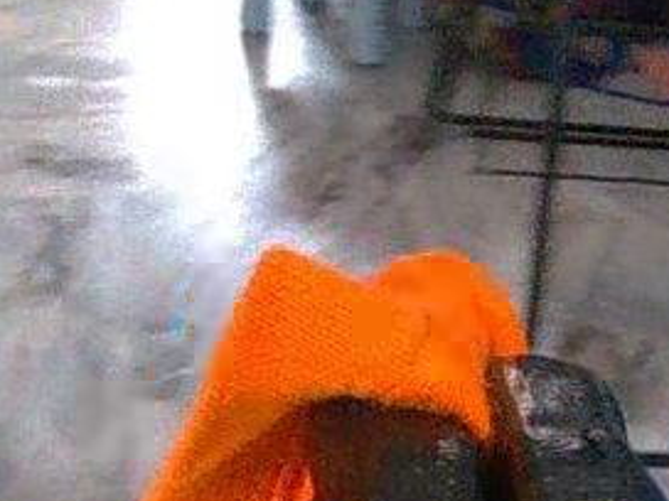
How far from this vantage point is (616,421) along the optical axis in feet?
0.252

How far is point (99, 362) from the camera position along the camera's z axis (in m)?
1.155

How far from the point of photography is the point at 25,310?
3.996 ft

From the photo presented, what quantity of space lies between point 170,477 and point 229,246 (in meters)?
1.274

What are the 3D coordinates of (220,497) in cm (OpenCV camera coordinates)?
(-1.0, 2.2, 8.8)

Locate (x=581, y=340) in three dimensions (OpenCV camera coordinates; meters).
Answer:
(0.314, 0.114, 1.253)

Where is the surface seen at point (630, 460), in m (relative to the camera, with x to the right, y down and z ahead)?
(0.022, 0.015, 0.072)

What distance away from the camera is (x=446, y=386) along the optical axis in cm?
7.8

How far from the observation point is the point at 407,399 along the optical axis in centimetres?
7.7

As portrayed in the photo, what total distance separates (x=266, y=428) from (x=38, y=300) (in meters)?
1.202

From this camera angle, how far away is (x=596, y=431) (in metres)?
0.073

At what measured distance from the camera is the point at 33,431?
1058mm

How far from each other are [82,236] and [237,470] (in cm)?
130.3

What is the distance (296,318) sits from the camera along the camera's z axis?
7.8cm

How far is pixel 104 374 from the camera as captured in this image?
113.6 cm
